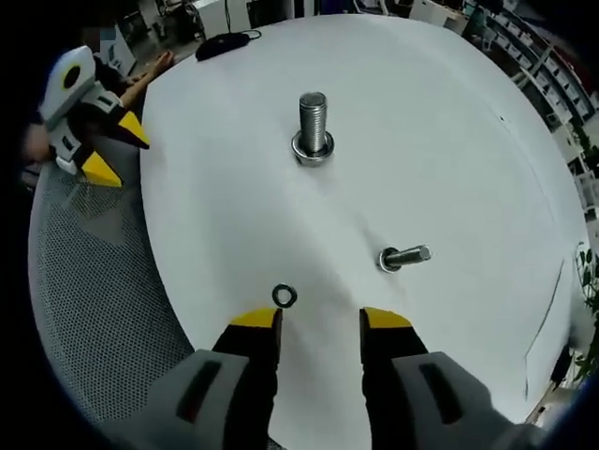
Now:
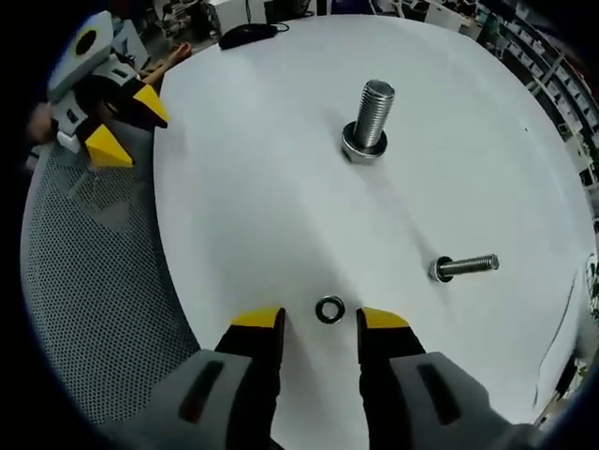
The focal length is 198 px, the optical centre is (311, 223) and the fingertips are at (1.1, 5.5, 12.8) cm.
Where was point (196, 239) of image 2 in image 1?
[179, 246]
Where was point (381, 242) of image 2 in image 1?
[329, 236]
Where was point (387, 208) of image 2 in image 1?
[335, 205]
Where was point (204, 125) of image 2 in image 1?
[181, 139]
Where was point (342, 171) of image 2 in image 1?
[293, 173]
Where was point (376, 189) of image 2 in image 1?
[326, 189]
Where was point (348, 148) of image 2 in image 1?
[297, 153]
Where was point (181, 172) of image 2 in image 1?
[163, 183]
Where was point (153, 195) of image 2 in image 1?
[143, 209]
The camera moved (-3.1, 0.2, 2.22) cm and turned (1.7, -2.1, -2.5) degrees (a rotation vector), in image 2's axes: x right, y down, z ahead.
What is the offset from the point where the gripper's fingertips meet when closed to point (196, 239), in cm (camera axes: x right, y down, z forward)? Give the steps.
Same point in image 1: (179, 246)
Lens distortion: too large to triangulate
Depth ≈ 14.1 cm
Right of the camera ≈ -9.4 cm
Down from the camera ≈ 1.3 cm
Offset = (right, down, depth) - fingertips = (-9.4, 1.3, 14.1) - (1.1, 5.5, 12.8) = (-10.5, -4.2, 1.3) cm
If I closed now, would that point be between the fingertips? no
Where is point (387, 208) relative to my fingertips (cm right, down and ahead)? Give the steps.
Same point in image 1: (335, 205)
Lens distortion: too large to triangulate
Depth ≈ 14.3 cm
Right of the camera ≈ 5.8 cm
Down from the camera ≈ -1.1 cm
Offset = (right, down, depth) - fingertips = (5.8, -1.1, 14.3) - (1.1, 5.5, 12.8) = (4.7, -6.6, 1.5) cm
If I closed now, would that point be between the fingertips? no
